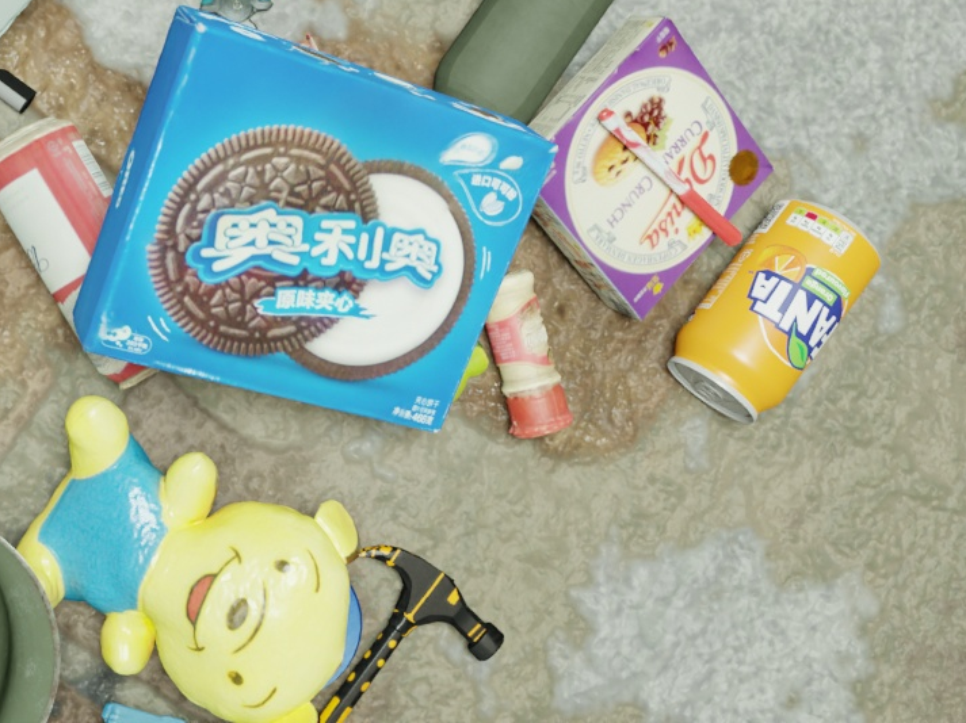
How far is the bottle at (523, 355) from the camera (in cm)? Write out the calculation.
Endpoints: (504, 278), (547, 435)
Real span ≈ 10.8 cm
Apparent span = sqrt((547 - 504)^2 + (435 - 278)^2) = 163 px
Focal length ≈ 1240 px
Distance from the camera = focal length * real span / apparent span = 1240 * 10.8 / 163 = 82.2 cm
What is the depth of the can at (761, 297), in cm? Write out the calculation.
Endpoints: (843, 217), (706, 405)
Real span ≈ 15.6 cm
Apparent span = sqrt((843 - 706)^2 + (405 - 217)^2) = 233 px
Distance from the camera = focal length * real span / apparent span = 1240 * 15.6 / 233 = 83.0 cm
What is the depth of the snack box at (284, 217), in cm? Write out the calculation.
Endpoints: (119, 168), (495, 299)
Real span ≈ 23.3 cm
Apparent span = sqrt((495 - 119)^2 + (299 - 168)^2) = 398 px
Distance from the camera = focal length * real span / apparent span = 1240 * 23.3 / 398 = 72.6 cm
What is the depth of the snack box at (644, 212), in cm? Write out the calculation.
Endpoints: (559, 249), (719, 89)
Real span ≈ 15.0 cm
Apparent span = sqrt((719 - 559)^2 + (249 - 89)^2) = 226 px
Distance from the camera = focal length * real span / apparent span = 1240 * 15.0 / 226 = 82.3 cm
